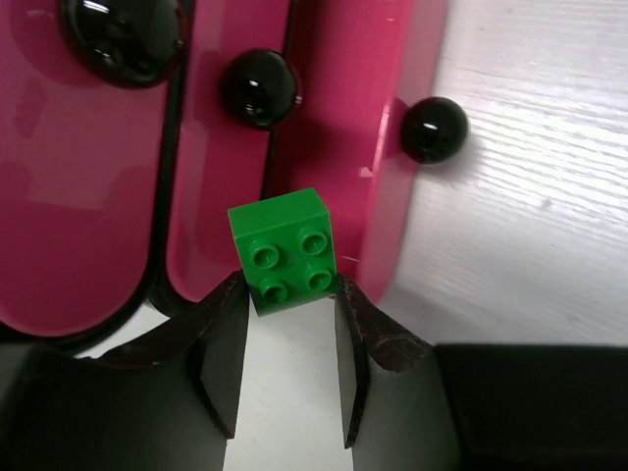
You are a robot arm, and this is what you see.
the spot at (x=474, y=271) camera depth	0.199 m
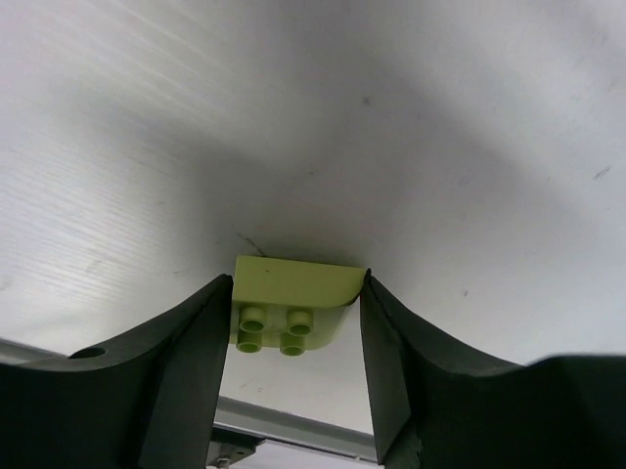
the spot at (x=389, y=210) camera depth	0.130 m
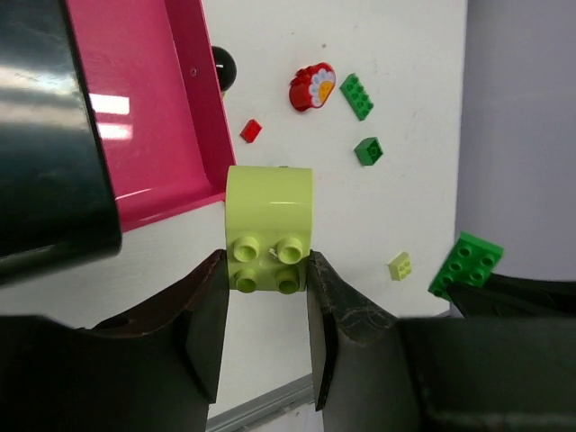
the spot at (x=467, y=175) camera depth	0.778 m
